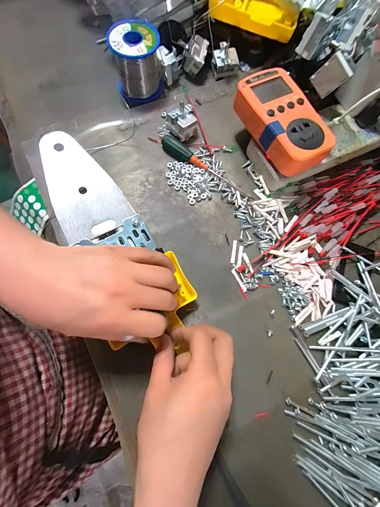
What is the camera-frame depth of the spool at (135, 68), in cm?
30.2
